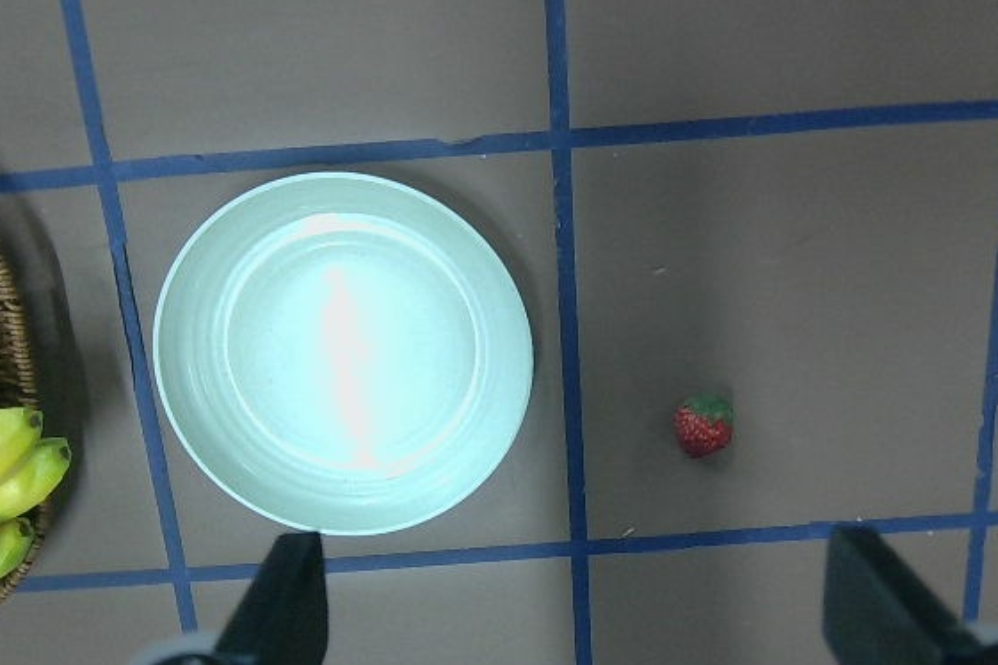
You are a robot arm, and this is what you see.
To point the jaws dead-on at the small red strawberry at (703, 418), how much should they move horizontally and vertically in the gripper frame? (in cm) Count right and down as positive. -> (8.4, 6.0)
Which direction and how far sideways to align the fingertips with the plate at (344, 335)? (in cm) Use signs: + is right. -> -11.0
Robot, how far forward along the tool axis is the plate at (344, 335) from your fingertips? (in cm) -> 29.2
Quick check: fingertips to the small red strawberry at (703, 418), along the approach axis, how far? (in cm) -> 28.6
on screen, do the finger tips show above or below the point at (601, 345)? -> below
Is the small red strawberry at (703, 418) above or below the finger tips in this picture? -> above
